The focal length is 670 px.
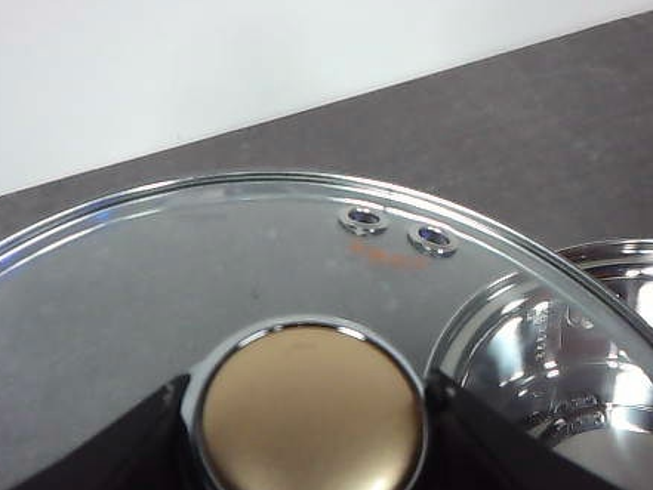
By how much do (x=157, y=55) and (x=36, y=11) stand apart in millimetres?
131

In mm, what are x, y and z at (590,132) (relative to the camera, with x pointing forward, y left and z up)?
(713, -274, 117)

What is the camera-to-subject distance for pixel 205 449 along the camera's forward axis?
0.10 meters

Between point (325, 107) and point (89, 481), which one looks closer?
point (89, 481)

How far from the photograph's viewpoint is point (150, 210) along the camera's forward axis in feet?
0.65

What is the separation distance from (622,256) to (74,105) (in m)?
0.63

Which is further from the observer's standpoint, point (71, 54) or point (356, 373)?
point (71, 54)

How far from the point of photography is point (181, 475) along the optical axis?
0.11 metres

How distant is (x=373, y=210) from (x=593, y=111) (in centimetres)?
61.7

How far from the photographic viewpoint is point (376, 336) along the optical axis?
0.12 metres

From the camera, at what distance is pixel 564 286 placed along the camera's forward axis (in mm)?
194

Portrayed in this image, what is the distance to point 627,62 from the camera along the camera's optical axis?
79.4cm

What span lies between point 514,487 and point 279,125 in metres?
0.79

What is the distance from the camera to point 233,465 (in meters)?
0.10

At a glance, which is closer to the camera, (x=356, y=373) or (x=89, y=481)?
(x=89, y=481)

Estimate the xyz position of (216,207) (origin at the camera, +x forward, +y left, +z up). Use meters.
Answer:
(0.200, 0.033, 0.011)

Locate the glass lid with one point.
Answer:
(119, 289)

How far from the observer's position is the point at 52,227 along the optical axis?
19.1 cm
